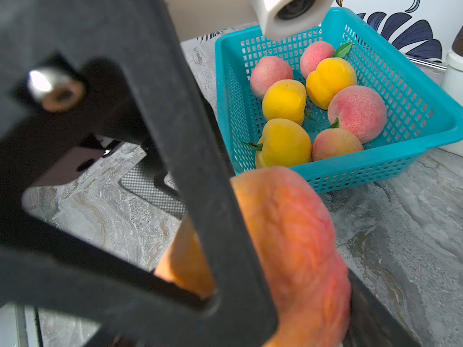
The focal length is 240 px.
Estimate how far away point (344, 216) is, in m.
0.31
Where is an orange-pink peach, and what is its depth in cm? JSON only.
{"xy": [356, 106], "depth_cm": 32.8}
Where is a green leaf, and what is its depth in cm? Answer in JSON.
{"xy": [345, 48], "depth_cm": 42.3}
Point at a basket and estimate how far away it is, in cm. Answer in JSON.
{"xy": [428, 122], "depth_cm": 28.0}
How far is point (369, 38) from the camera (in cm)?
37.8
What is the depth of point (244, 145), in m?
0.35
